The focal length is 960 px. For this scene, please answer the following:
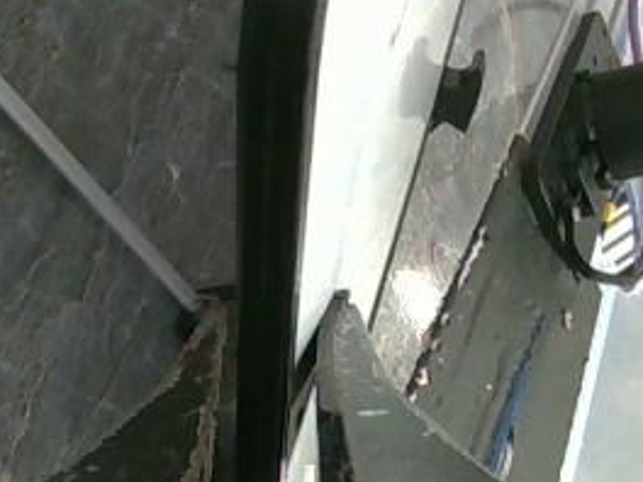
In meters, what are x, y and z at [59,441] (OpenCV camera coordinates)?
(-0.059, 0.045, 0.214)

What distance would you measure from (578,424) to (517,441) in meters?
0.072

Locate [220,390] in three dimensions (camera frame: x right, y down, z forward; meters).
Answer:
(-0.012, 0.018, 0.113)

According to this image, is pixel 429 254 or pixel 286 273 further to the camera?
pixel 429 254

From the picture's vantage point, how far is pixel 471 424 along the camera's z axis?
0.383 metres

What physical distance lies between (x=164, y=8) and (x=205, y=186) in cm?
5.2

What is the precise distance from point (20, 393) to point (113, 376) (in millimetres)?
28

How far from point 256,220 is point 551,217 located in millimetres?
399

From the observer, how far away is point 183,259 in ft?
0.844

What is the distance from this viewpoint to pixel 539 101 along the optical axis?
20.26 inches

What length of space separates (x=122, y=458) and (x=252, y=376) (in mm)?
17

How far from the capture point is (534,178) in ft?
1.531

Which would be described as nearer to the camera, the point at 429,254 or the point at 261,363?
the point at 261,363

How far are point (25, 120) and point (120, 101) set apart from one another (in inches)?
1.34

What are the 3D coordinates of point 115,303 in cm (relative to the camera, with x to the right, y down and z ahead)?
(-5.1, 1.5, 23.4)

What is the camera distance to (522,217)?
0.462 metres

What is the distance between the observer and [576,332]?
1.604 ft

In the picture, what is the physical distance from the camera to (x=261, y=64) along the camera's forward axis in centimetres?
8.2

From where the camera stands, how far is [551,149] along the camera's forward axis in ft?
1.585

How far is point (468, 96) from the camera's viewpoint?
0.368 m
